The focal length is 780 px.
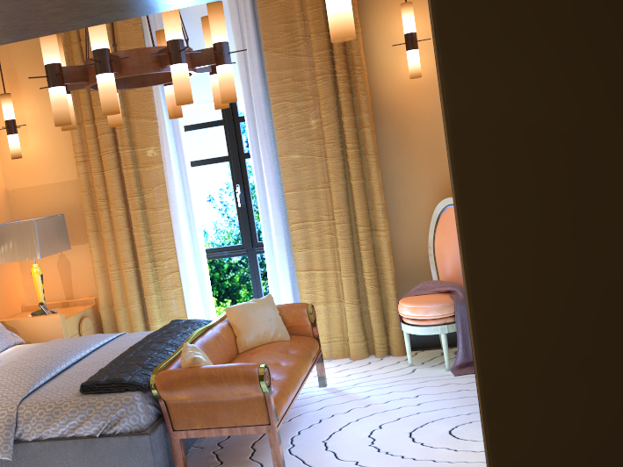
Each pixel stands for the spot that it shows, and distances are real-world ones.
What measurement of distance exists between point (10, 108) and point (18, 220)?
0.92m

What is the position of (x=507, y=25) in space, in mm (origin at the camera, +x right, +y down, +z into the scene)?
(281, -300, 1142)

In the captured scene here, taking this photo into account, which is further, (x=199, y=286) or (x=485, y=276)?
(x=199, y=286)

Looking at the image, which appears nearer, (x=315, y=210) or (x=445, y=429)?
(x=445, y=429)

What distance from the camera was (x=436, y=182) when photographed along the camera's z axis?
5.93 metres

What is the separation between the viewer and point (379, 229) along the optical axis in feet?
19.2

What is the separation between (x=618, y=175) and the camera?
114 cm

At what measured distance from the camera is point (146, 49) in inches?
156

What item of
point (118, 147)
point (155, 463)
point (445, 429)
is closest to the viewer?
point (155, 463)

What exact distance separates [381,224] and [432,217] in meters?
0.39

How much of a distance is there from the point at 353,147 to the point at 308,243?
2.70 feet

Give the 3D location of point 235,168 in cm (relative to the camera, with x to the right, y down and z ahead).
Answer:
(-63, -53, 641)

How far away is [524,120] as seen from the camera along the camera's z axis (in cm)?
115

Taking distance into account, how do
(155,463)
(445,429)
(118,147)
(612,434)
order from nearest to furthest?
1. (612,434)
2. (155,463)
3. (445,429)
4. (118,147)

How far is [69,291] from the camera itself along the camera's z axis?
6547 mm

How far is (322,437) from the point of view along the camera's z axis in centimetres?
444

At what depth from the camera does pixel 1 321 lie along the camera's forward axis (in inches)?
233

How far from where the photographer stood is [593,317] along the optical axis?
1173 millimetres

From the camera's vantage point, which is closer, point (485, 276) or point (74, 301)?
point (485, 276)

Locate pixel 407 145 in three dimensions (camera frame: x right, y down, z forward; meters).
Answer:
(0.72, -0.66, 5.93)

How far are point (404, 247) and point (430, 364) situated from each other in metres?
0.95

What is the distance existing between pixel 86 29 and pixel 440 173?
2.84 m

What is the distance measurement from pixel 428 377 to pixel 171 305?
2.18 metres
